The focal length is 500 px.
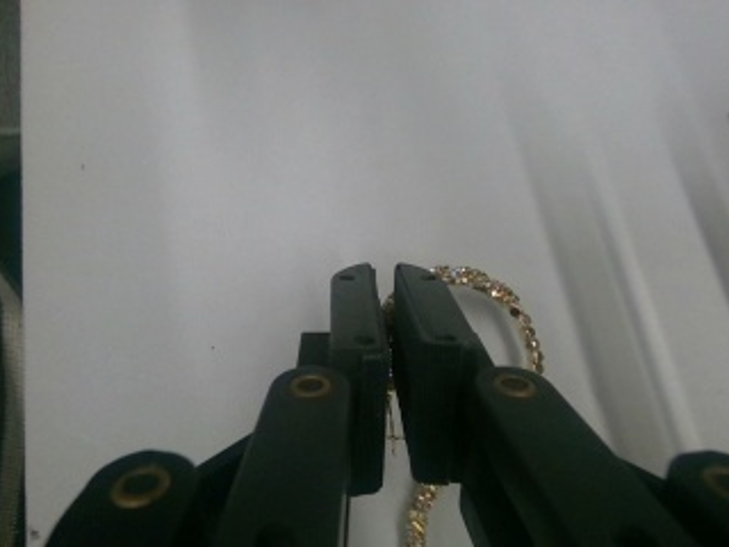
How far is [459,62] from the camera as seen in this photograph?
0.150 meters

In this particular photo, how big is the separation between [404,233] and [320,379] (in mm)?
71

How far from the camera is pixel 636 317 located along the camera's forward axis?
134 millimetres

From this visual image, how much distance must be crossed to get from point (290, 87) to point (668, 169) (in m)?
0.111

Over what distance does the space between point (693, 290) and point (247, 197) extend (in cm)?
12.3

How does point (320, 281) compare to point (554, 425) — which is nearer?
point (554, 425)

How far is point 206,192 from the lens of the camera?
13.3 centimetres

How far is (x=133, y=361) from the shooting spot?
0.120 meters

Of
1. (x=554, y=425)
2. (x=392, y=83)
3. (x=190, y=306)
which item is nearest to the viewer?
(x=554, y=425)

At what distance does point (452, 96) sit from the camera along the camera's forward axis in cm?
14.7

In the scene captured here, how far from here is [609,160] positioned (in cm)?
14.6

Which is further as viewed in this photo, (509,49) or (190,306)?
(509,49)

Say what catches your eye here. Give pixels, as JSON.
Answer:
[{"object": "gold bracelet", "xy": [490, 299]}]

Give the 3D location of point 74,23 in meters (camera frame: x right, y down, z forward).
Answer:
(-0.088, -0.076, 0.143)

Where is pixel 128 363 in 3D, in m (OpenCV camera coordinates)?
(-0.059, 0.022, 0.119)

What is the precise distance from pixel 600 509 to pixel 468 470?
0.027 meters

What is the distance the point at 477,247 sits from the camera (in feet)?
0.445

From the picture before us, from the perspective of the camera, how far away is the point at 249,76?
143 mm
